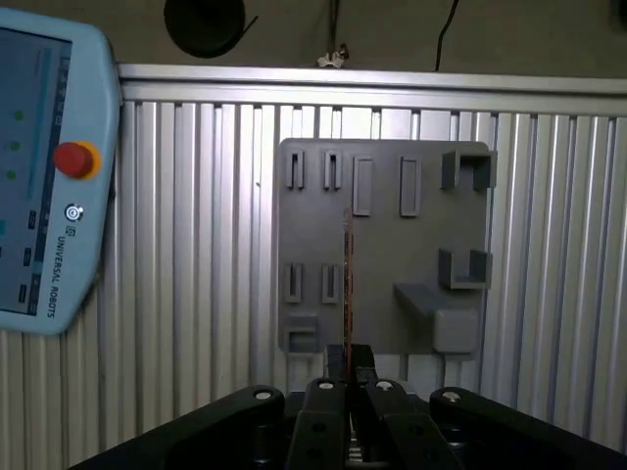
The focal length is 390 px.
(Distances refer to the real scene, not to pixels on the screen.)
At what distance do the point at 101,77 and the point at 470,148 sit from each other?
352mm

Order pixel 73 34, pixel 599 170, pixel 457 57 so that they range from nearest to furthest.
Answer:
pixel 73 34, pixel 599 170, pixel 457 57

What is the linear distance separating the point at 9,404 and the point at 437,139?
523 millimetres

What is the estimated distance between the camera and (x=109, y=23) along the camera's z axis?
1149 millimetres

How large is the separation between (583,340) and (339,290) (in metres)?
0.263

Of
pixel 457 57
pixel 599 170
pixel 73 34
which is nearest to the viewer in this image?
pixel 73 34

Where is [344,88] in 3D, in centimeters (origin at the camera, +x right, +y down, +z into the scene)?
(3.0, -14.9, 38.3)

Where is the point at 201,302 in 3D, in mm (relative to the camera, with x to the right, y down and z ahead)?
(-115, 64, 395)

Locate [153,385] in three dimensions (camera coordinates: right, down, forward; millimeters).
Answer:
(-168, 152, 401)

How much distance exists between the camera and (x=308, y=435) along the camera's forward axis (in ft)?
0.289

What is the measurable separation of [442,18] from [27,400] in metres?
1.303

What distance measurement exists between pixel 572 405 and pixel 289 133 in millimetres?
410

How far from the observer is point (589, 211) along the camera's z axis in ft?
1.279

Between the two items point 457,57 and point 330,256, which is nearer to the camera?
point 330,256

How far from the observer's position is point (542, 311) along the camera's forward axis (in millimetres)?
398

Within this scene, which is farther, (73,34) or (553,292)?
(553,292)

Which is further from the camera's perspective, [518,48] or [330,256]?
[518,48]

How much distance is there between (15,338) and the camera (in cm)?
39.9

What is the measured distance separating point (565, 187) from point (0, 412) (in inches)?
24.92

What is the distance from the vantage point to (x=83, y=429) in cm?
40.9

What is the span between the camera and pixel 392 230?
383mm

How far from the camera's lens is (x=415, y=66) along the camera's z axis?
3.775 ft

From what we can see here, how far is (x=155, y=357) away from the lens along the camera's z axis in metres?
0.400
